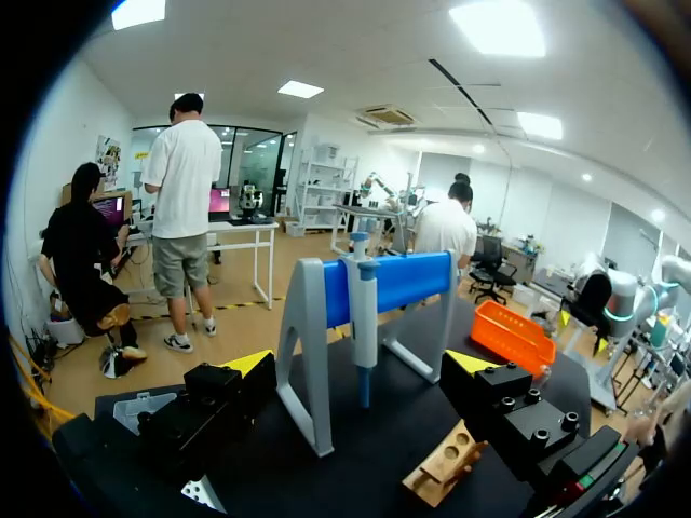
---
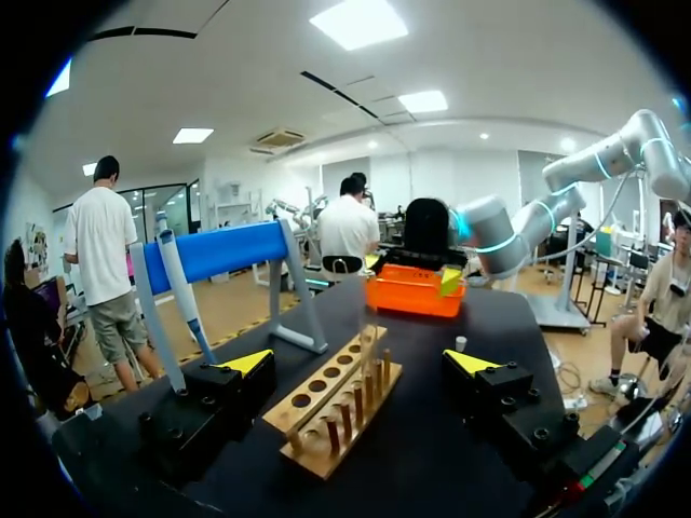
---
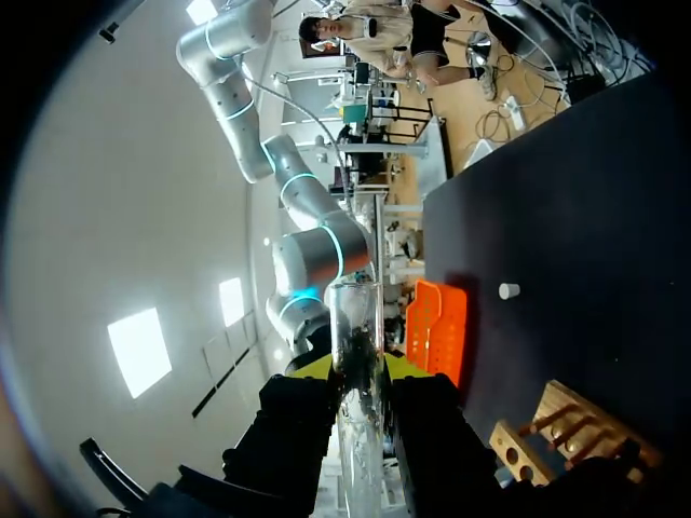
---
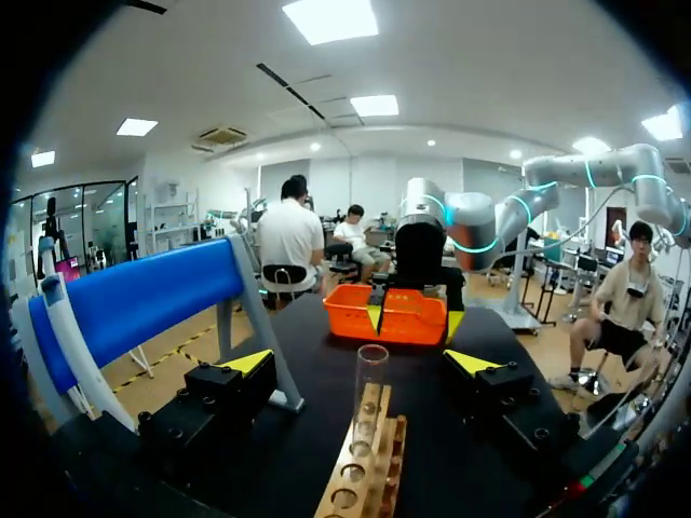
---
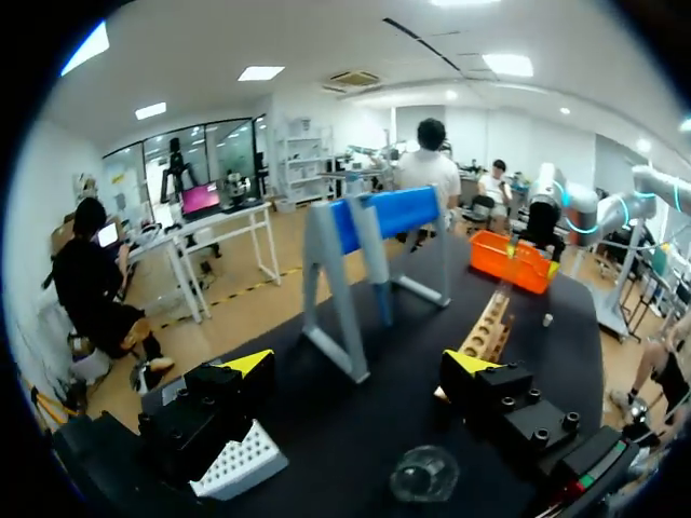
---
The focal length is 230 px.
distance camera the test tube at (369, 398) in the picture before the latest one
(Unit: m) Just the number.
0.15
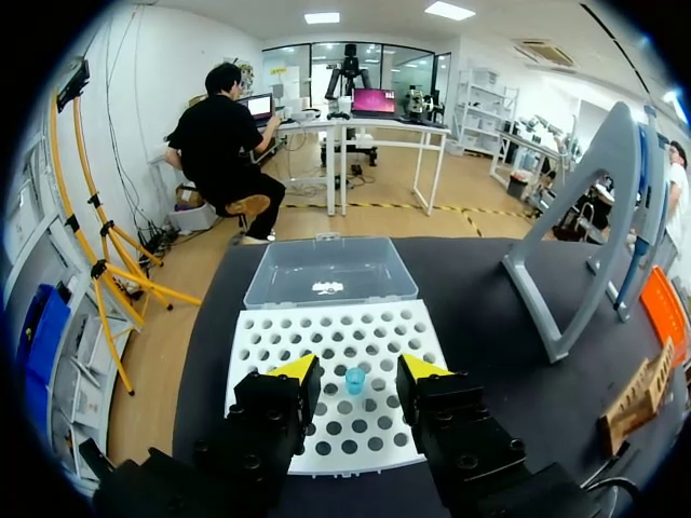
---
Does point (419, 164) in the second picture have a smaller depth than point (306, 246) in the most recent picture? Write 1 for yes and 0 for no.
0
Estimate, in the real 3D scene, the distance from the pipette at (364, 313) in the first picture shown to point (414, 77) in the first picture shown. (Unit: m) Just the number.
2.97
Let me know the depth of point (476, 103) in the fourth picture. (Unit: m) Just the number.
2.08
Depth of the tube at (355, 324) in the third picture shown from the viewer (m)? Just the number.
0.10
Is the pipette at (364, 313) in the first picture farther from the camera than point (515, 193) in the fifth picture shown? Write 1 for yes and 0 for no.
0
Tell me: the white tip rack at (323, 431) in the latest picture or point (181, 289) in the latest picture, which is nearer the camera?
white tip rack at (323, 431) in the latest picture
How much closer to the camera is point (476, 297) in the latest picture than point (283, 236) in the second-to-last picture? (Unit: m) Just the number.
2.76
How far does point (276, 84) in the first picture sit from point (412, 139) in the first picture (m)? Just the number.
3.26
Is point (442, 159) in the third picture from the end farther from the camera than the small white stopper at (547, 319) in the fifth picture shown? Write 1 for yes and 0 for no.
1
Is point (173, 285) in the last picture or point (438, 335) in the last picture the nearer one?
point (438, 335) in the last picture
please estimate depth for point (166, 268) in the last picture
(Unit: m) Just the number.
1.31
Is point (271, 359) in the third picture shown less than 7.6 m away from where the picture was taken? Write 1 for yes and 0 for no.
1
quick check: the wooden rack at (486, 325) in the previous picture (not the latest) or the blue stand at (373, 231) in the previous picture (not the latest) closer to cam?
blue stand
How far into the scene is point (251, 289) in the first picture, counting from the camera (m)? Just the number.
2.11
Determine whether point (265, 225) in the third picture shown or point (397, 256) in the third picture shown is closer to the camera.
point (397, 256) in the third picture shown
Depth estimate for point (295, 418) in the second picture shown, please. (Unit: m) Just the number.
0.19
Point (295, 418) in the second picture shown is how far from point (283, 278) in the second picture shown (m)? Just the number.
3.02
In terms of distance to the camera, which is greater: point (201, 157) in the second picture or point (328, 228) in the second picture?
point (201, 157) in the second picture
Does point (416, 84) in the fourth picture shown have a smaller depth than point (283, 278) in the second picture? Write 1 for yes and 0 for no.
1
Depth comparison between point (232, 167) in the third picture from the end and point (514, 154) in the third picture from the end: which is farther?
point (232, 167) in the third picture from the end
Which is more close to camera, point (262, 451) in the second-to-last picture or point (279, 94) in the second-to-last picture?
point (262, 451) in the second-to-last picture
